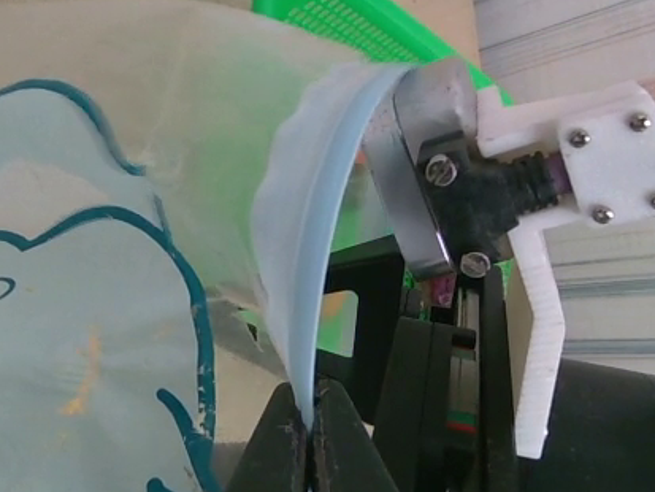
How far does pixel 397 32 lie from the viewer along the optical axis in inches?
18.01

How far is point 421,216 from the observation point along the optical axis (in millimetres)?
130

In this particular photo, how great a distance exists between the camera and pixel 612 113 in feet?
0.34

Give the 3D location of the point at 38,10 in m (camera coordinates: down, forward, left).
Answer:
(-0.133, 0.333, 0.164)

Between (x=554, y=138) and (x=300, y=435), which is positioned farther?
(x=554, y=138)

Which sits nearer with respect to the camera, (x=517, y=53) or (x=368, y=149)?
(x=368, y=149)

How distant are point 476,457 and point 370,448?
2.15 inches

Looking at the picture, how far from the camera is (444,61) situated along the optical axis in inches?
5.02

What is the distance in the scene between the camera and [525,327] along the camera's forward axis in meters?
0.13

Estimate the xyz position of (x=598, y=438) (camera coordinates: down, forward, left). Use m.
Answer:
(0.042, 0.140, -0.059)

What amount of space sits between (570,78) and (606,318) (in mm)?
304

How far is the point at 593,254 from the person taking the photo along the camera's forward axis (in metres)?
0.78

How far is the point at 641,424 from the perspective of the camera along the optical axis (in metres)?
0.14

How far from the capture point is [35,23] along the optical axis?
12.92 inches

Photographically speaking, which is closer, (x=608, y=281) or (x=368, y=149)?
(x=368, y=149)

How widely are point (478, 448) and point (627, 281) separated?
70.8 cm

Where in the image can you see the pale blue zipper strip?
(313, 234)
